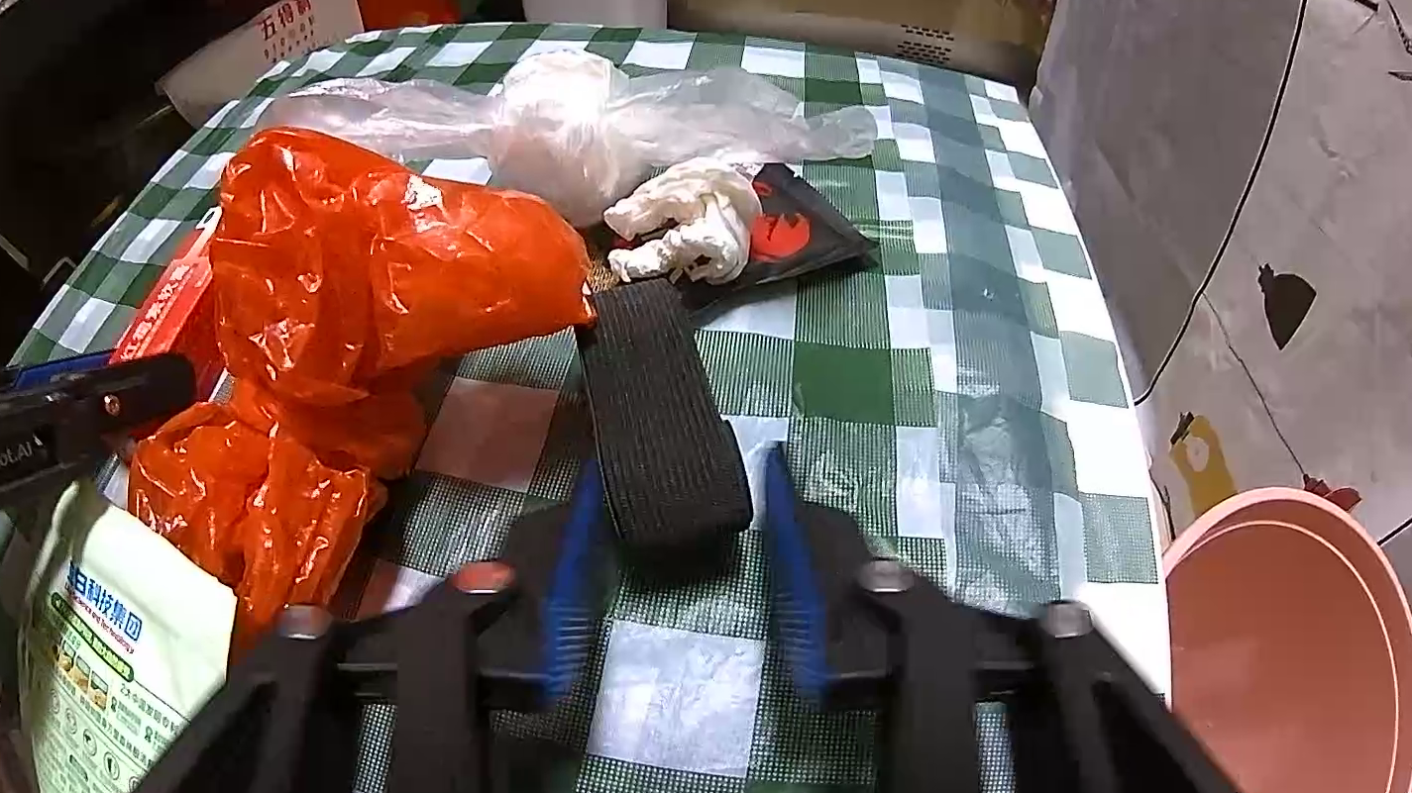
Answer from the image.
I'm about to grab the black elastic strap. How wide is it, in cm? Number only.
2.5
